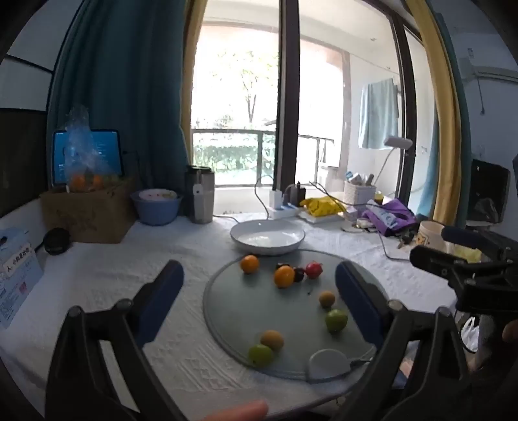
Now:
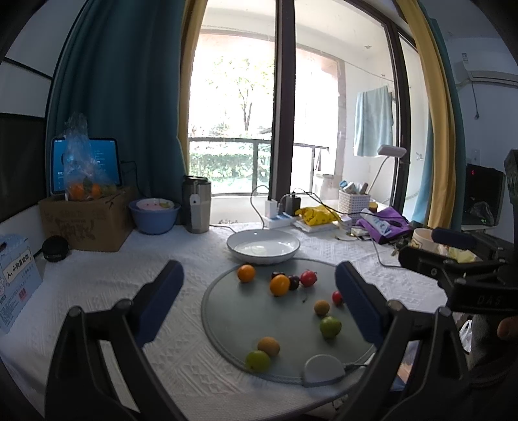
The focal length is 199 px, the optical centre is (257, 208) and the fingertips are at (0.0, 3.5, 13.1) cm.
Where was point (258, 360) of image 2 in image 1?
[261, 354]
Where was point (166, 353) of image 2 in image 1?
[166, 346]
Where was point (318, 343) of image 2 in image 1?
[323, 336]
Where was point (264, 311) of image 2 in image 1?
[268, 303]
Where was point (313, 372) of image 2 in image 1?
[318, 368]
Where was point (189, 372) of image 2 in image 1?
[189, 367]
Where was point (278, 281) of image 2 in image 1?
[282, 272]
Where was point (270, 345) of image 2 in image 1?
[273, 339]
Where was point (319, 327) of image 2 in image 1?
[324, 320]
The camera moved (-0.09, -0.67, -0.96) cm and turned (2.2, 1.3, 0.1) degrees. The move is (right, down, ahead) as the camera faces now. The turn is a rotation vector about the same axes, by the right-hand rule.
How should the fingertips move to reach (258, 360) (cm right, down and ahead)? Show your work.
In image 1: (261, 354)
Lens distortion: too large to triangulate
Depth: about 17.3 cm
Right of the camera: about 0.1 cm
Down from the camera: about 16.8 cm
From the fingertips = (right, down, depth) - fingertips = (0.1, 16.8, 17.3) - (0.0, 3.5, 13.1) = (0.1, 13.3, 4.2) cm
Is that point where the fingertips would close? no
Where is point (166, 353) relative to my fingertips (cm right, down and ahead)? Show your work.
In image 1: (166, 346)
Lens distortion: too large to triangulate
Depth: about 18.5 cm
Right of the camera: about -11.7 cm
Down from the camera: about 18.6 cm
From the fingertips = (right, down, depth) - fingertips = (-11.7, 18.6, 18.5) - (0.0, 3.5, 13.1) = (-11.7, 15.1, 5.4) cm
Is that point where the fingertips would close? no
